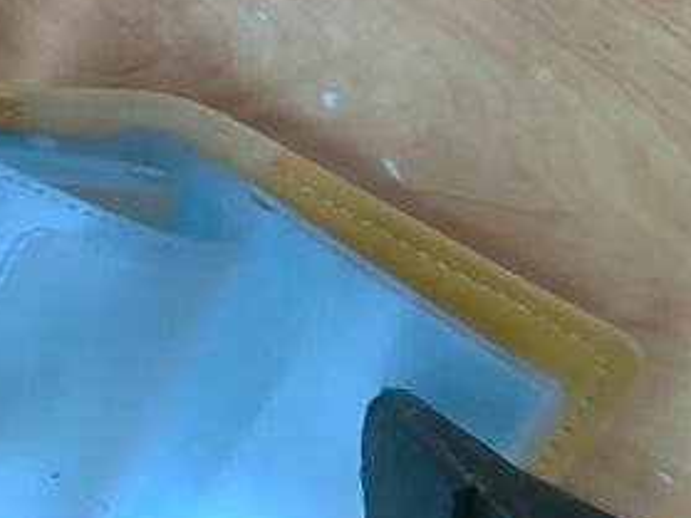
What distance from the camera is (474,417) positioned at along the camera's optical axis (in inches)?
5.96

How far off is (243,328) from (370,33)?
0.05 m

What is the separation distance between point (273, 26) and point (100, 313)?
0.06 m

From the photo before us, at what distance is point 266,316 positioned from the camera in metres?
0.16

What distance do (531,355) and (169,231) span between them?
5.2 cm

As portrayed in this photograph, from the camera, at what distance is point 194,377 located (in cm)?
16.0

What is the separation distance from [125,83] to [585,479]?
95 millimetres

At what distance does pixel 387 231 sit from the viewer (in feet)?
0.51

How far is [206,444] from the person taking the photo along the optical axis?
0.17 m

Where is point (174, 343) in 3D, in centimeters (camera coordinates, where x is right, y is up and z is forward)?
(-2.4, -1.2, 14.7)

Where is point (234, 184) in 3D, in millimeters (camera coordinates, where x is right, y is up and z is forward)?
(-17, 11, 154)

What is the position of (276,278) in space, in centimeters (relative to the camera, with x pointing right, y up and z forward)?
(-1.0, -0.3, 15.4)

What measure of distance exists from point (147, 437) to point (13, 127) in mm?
51

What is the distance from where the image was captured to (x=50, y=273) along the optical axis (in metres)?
0.13

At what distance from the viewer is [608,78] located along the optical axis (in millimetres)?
157

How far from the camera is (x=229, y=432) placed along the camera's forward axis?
16.4cm

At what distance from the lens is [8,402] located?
0.454 feet

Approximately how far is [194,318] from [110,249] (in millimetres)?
20
